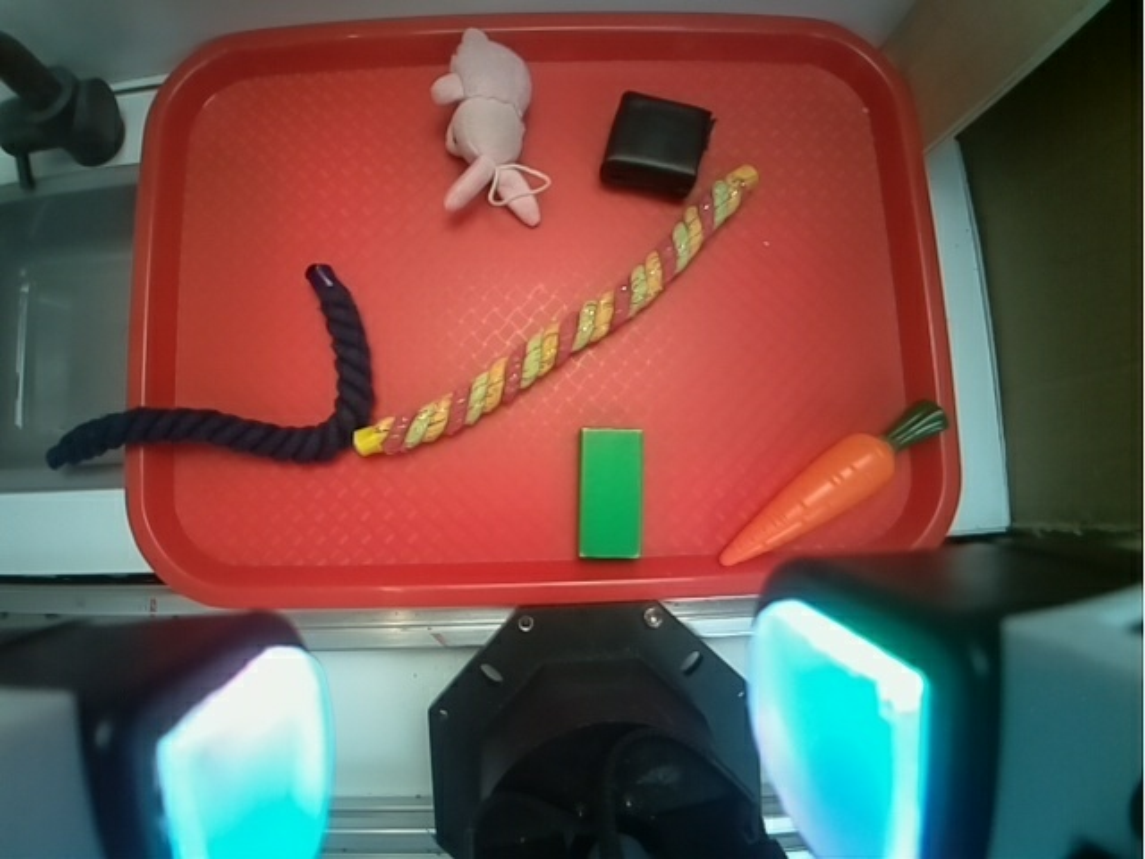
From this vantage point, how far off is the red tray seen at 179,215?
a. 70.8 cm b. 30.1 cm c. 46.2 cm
b
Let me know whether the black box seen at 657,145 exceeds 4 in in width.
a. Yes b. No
b
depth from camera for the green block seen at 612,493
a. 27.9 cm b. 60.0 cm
a
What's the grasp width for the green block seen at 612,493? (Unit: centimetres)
3.0 cm.
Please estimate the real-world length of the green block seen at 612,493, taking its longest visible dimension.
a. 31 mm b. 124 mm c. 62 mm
c
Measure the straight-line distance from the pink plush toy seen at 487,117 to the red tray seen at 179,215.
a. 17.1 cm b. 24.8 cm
a
